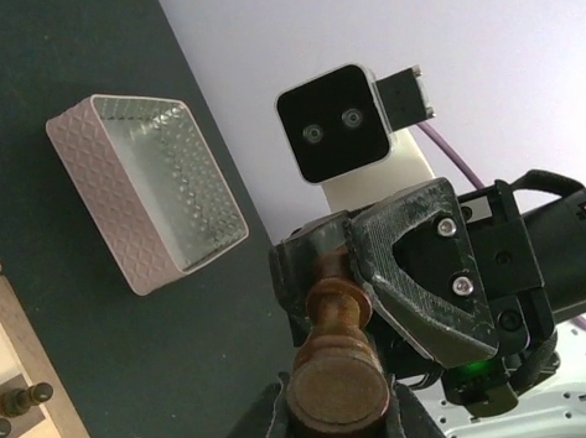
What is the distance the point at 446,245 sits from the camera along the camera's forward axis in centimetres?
16.4

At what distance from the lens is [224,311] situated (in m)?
0.559

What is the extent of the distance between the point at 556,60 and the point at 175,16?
1.923ft

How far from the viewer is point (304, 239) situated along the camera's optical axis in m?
0.130

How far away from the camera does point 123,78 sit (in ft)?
1.887

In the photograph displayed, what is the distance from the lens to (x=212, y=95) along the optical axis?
0.806 m

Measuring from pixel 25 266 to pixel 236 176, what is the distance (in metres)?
0.423

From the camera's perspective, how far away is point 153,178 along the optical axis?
551 millimetres

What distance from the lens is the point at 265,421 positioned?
2.82 inches

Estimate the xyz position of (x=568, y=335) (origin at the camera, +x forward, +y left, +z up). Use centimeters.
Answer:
(32.9, -19.8, -8.4)

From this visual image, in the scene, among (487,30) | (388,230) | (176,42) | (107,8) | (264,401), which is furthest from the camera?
(176,42)

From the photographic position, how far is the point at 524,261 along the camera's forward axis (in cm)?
17.4

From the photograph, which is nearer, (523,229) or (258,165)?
(523,229)

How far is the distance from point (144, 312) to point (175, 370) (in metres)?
0.060

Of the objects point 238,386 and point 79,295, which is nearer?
point 79,295

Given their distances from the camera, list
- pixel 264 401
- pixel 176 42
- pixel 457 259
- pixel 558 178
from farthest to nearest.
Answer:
pixel 176 42, pixel 558 178, pixel 457 259, pixel 264 401

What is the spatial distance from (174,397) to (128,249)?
5.32 inches

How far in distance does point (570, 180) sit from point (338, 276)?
0.205 metres

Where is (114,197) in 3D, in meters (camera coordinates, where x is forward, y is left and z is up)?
(0.422, 0.149, 0.018)

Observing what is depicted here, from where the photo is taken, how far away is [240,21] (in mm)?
781

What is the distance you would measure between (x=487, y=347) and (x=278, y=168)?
2.146 ft

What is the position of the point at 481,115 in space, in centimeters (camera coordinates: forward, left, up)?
(69.7, -27.6, 15.2)

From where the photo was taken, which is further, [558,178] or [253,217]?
[253,217]
